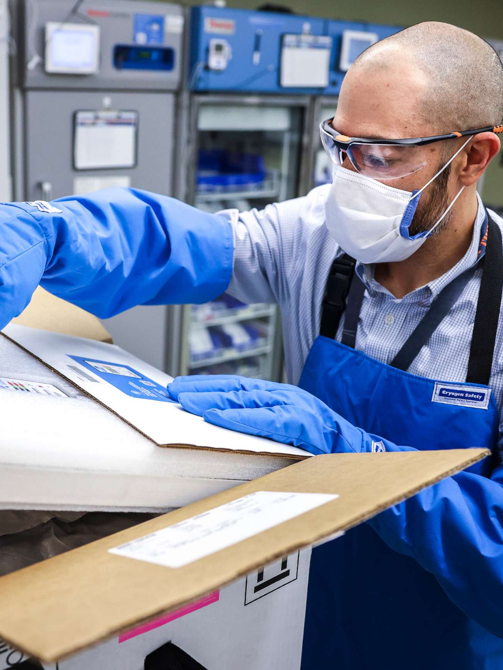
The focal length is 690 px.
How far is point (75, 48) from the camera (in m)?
2.61
